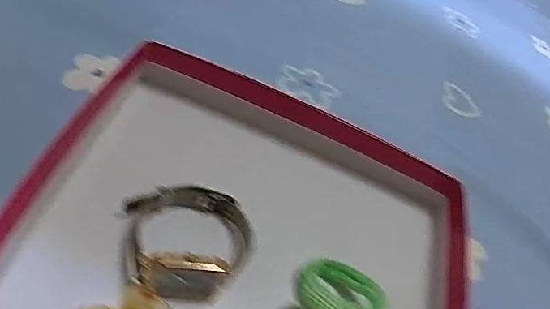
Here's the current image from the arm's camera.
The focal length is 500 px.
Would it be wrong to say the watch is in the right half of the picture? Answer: Yes
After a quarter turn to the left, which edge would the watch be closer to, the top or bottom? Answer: Bottom
